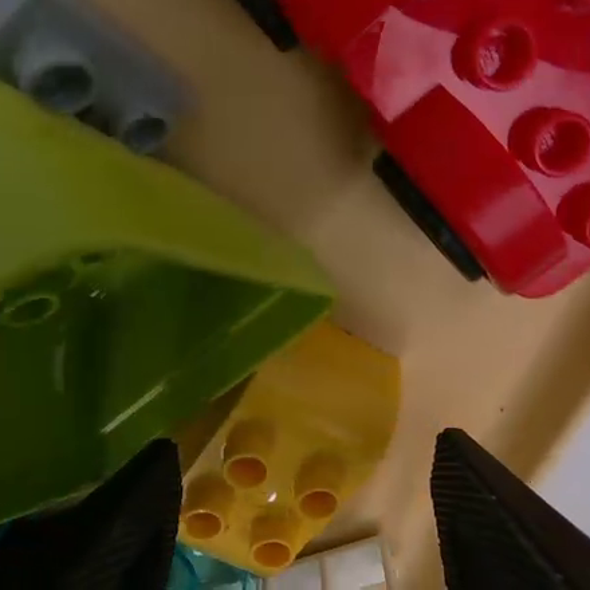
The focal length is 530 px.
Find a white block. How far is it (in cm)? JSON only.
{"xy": [339, 569], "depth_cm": 14.1}
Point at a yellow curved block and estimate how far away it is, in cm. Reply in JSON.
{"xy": [334, 389], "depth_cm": 10.0}
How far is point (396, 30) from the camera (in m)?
0.071
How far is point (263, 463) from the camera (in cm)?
10.0
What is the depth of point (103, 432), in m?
0.098
